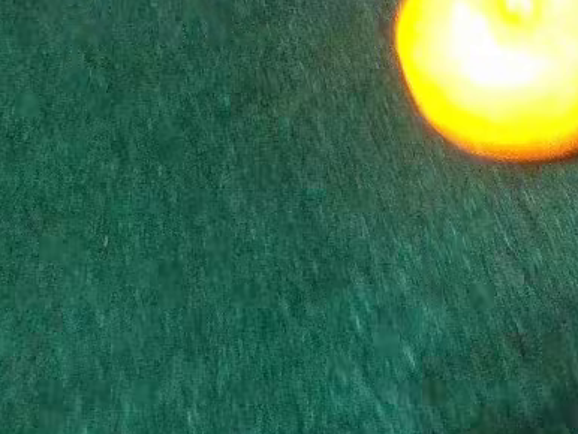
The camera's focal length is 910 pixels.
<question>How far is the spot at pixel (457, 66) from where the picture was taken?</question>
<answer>It's roughly 27.8 cm from the lens.</answer>
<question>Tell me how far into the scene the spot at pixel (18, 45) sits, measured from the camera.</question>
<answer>It's about 36.4 cm away.</answer>
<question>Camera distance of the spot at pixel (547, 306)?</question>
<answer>About 31.0 cm.</answer>
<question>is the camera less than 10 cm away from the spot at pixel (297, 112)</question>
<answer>no</answer>
